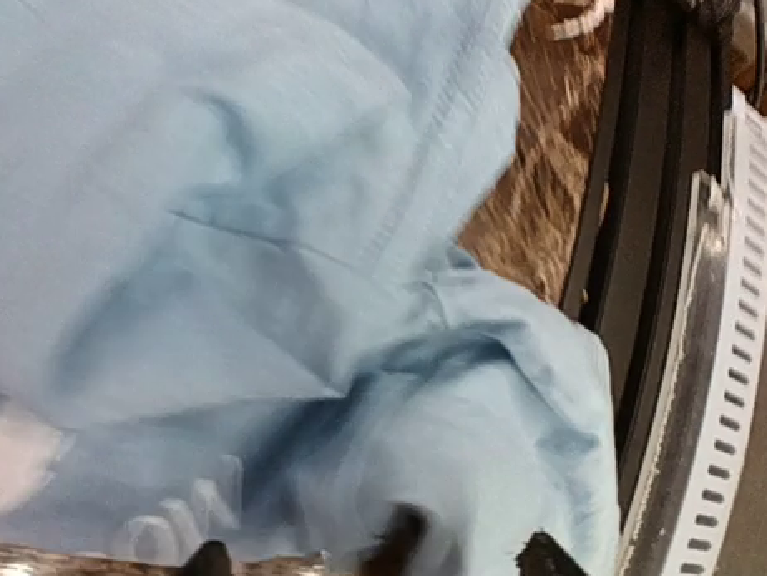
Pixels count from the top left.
If I flick the slotted white strip sideways toward whichever left-or-right border of the image is farthest, does it go right or left?
[1] right
[2] left

2

If this photo were printed and then turned round through a half circle, which side would the blue cloth at pixel (173,155) be on, right or left?
[1] left
[2] right

2

From the wrist camera's view, which side of the slotted white strip faces toward the gripper: left or right?
[1] right
[2] left

2

